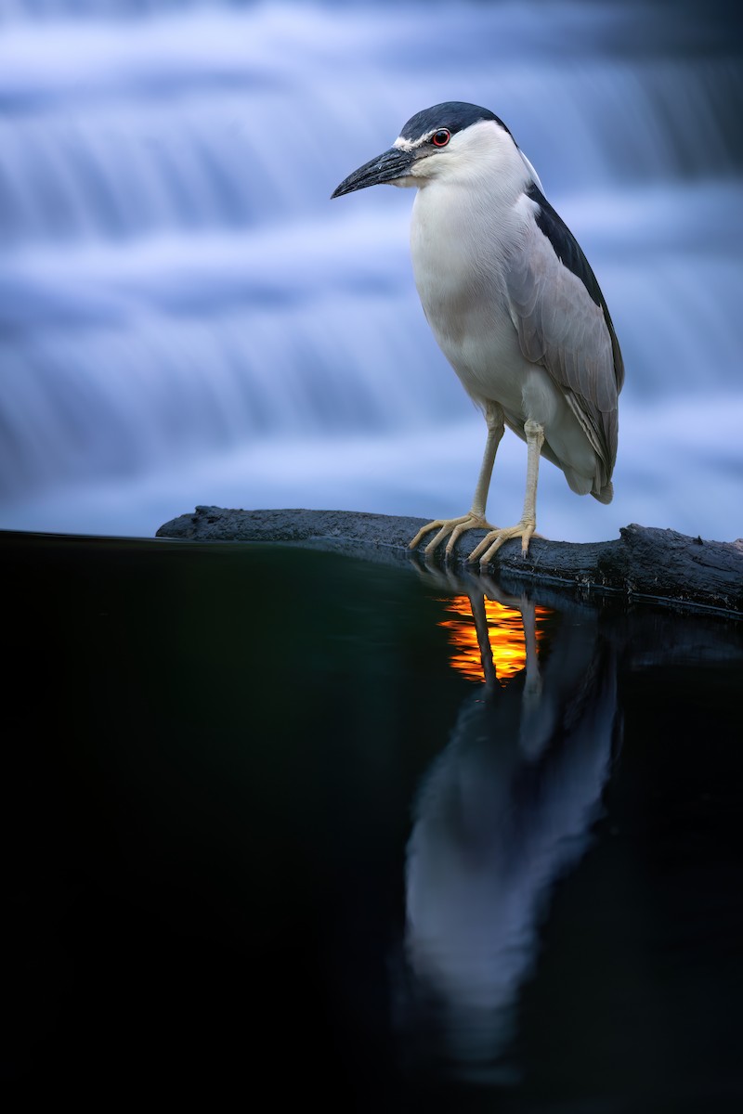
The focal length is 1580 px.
Question: What's the camera depth reading for the bird seen at (504, 307)? I need it in m.
Answer: 1.46

